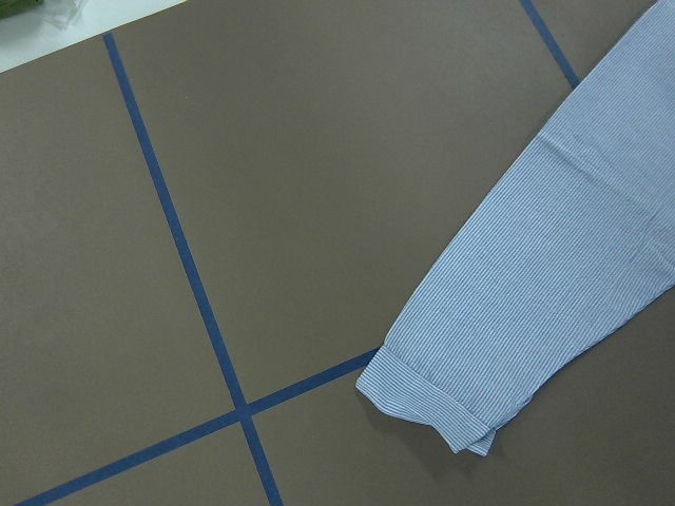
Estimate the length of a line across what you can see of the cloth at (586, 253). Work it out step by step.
Actual size ≈ 16.4 cm
Edges: (499, 182), (647, 303)
Size in the image = √((647 - 499)² + (303 - 182)²) = 191 px
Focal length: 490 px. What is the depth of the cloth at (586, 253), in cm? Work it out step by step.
Depth = focal length · actual size / size in the image = 490 · 16.4 / 191 = 42.1 cm
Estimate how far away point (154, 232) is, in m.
0.446
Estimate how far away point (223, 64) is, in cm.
48.3
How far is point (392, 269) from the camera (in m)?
0.433
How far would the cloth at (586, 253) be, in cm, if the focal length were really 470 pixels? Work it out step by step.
Depth = focal length · actual size / size in the image = 470 · 16.4 / 191 = 40.4 cm
